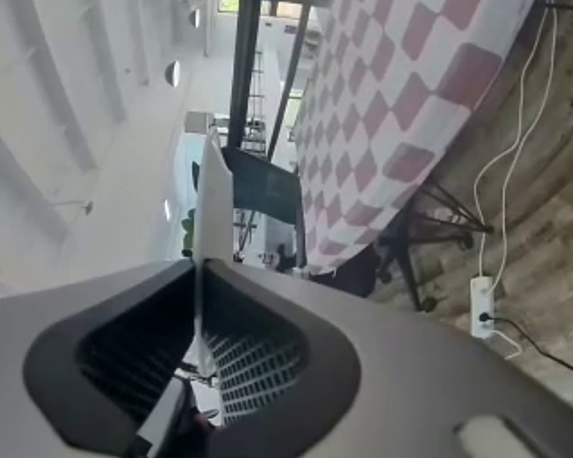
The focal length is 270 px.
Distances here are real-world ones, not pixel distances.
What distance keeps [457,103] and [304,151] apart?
0.721 metres

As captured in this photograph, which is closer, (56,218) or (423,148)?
(423,148)

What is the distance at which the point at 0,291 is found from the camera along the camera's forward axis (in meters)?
2.346

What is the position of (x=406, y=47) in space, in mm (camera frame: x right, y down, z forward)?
(234, -296, 415)

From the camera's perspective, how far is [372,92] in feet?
1.803

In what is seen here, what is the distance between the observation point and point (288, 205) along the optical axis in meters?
1.556

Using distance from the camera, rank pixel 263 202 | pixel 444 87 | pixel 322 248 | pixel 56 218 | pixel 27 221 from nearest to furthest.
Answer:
pixel 444 87 < pixel 322 248 < pixel 263 202 < pixel 27 221 < pixel 56 218

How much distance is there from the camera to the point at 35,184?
109.76 inches

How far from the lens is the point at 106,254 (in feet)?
13.132

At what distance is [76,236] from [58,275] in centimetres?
74.4

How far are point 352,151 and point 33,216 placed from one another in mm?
4503

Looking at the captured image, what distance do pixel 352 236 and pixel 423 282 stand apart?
103.3 centimetres

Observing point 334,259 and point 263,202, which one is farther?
point 263,202

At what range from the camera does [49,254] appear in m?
3.564

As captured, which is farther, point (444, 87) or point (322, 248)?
point (322, 248)

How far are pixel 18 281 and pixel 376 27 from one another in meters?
4.672

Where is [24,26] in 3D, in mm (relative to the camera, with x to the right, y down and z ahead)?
(-3350, -2437, 1768)

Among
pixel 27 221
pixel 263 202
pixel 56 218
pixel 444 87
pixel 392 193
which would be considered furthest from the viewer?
pixel 56 218

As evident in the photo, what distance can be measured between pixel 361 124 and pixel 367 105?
0.047 m

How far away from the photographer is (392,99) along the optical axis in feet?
1.586

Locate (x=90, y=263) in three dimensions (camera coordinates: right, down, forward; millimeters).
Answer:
(-3098, 768, 3880)

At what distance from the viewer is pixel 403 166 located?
504 millimetres

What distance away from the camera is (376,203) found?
2.021 feet
